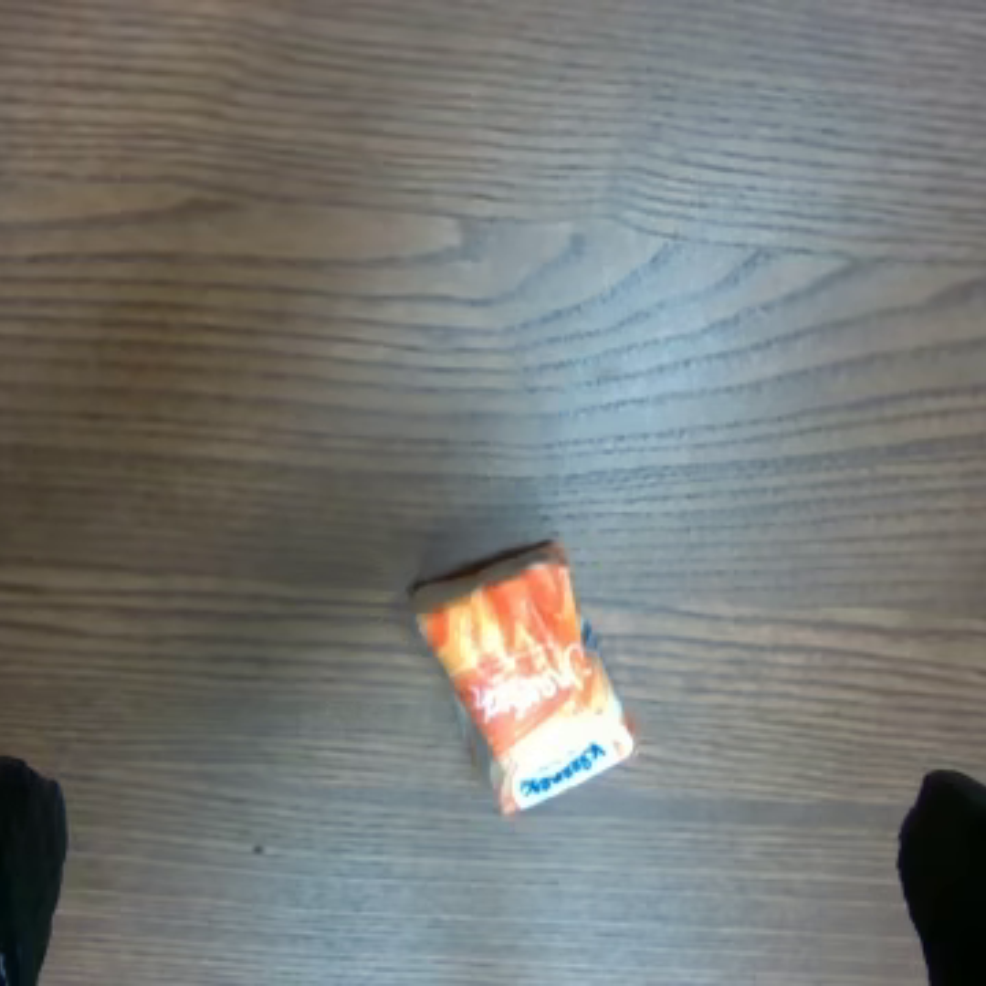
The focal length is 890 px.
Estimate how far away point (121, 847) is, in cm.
30.9
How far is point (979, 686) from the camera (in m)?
0.32
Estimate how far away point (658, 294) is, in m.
0.29
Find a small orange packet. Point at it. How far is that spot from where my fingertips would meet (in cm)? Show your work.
Where the fingertips would meet: at (466, 811), depth ≈ 9.5 cm
Small orange packet: at (499, 614), depth ≈ 27.5 cm
Forward = object depth − fingertip depth = 27.5 − 9.5 = 18.0 cm
Right of the fingertips ≈ 0.9 cm
Down from the fingertips ≈ 0.3 cm
Distance = √(forward² + right² + down²) = √(18.0² + 0.9² + 0.3²) = 18.0 cm
